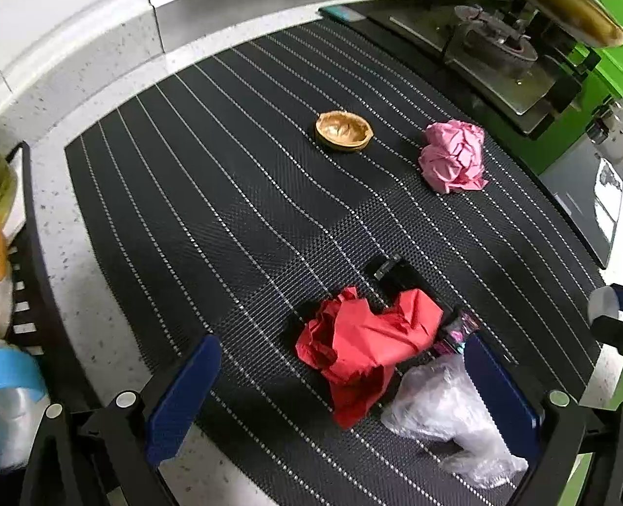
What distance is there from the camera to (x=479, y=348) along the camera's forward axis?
89mm

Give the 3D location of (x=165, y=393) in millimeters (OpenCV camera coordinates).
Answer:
(-43, 40, 73)

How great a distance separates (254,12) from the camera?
25.1 centimetres

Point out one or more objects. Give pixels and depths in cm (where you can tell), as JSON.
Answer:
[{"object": "clear bag", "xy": [442, 415]}, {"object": "red paper", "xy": [364, 342], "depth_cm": 11.0}]

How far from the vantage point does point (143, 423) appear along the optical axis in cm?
6.2

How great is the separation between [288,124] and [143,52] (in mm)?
184

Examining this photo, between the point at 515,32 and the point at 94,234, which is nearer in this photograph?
the point at 94,234

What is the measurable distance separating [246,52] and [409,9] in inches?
9.26

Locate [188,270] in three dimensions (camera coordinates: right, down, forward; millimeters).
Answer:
(-69, 10, 158)

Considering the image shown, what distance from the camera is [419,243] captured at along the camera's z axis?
0.571 feet

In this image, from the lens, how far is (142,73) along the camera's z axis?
0.217 meters

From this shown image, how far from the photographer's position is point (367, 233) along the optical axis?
173 millimetres

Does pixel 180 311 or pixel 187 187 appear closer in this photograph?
pixel 180 311

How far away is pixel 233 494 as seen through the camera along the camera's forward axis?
0.117 meters

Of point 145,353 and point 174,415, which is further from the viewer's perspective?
point 145,353

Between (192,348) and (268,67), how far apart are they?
23.0 cm

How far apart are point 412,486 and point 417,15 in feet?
1.514

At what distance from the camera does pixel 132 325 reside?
144 millimetres
